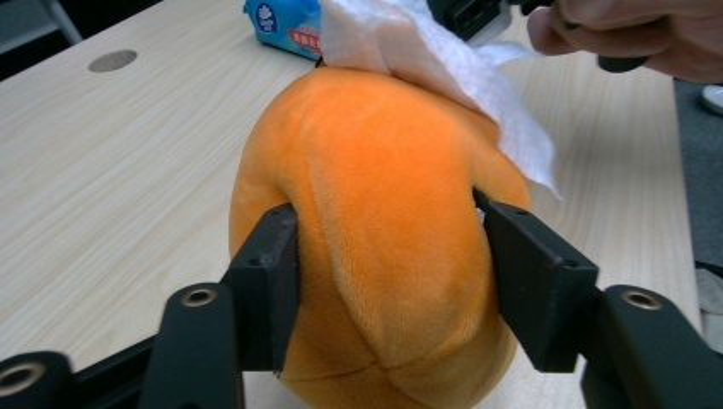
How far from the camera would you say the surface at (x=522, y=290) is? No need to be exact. 8 cm
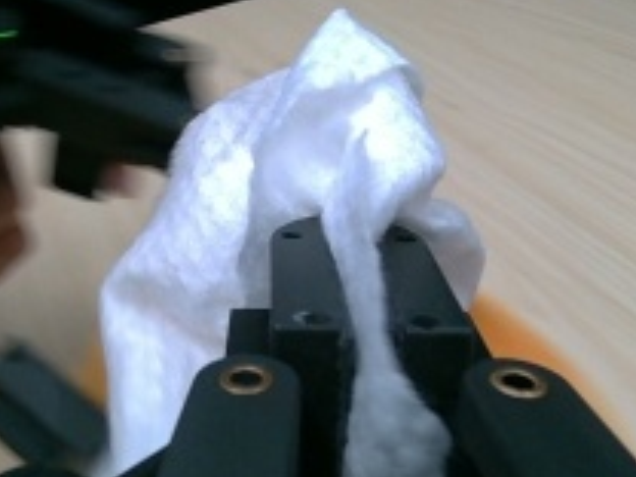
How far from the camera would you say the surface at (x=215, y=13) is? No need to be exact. 52 cm
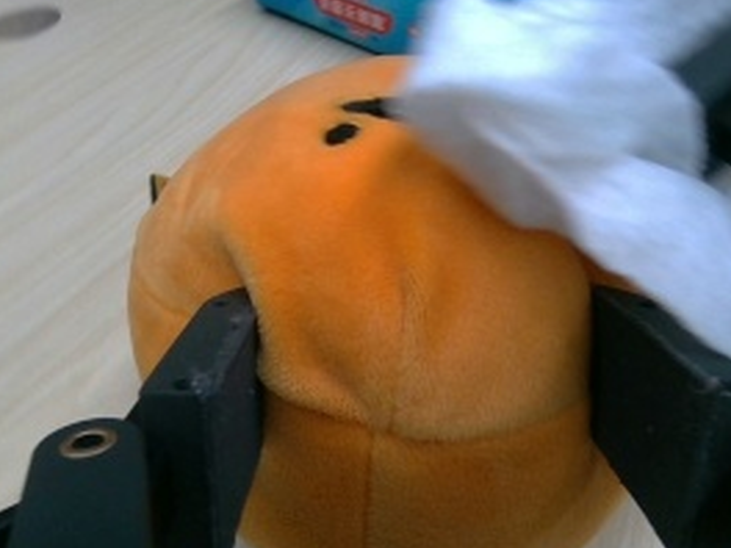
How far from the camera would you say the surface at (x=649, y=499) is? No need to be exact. 8 cm
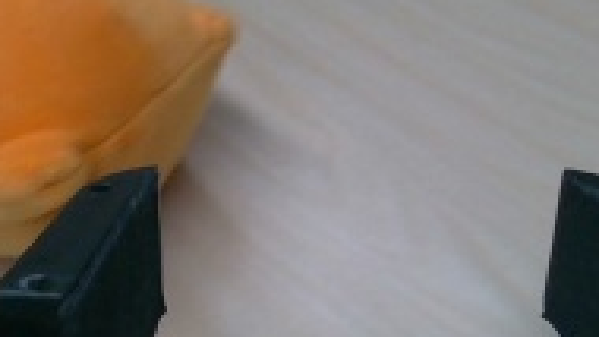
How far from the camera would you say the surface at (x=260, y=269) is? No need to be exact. 24 cm
